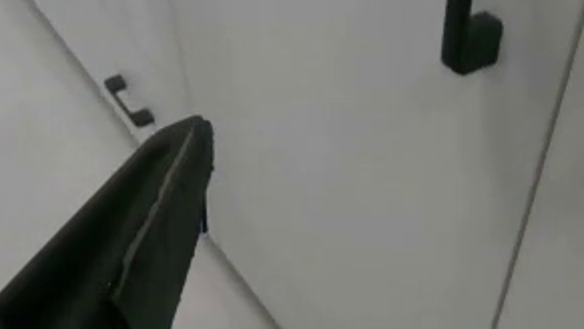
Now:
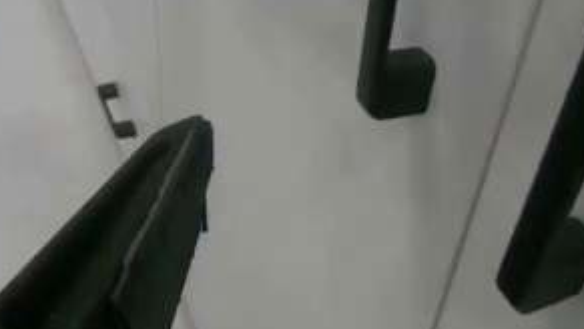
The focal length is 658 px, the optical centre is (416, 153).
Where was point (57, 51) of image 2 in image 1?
[37, 51]
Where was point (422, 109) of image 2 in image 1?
[492, 61]
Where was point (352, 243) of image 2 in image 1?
[429, 182]
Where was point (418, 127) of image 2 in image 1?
[491, 77]
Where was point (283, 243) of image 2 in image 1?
[351, 194]
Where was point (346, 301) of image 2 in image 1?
[427, 232]
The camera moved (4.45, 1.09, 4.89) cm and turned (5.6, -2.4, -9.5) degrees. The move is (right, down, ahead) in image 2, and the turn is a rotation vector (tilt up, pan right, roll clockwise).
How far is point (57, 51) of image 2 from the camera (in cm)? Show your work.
In image 1: (37, 51)
Lens distortion: small
Without the rotation = (37, 51) rotated by (-5.6, 2.4, 9.5) degrees = (94, 61)
Parallax in x = 94 - 57 = 37 px
Pixels from centre = 94 - 416 = -322 px
Depth = (focal length * move right - pixels from centre * move ahead) / parallax = (658 * 4.45 - (-322) * 4.89) / 37 = (2928.1 - (-1574.58)) / 37 = 4502.68 / 37 = 121.7 cm
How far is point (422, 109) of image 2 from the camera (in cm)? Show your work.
In image 1: (492, 61)
Lens distortion: small
Without the rotation = (492, 61) rotated by (-5.6, 2.4, 9.5) degrees = (528, 141)
Parallax in x = 528 - 422 = 106 px
Pixels from centre = 528 - 416 = 112 px
Depth = (focal length * move right - pixels from centre * move ahead) / parallax = (658 * 4.45 - 112 * 4.89) / 106 = (2928.1 - 547.68) / 106 = 2380.42 / 106 = 22.5 cm
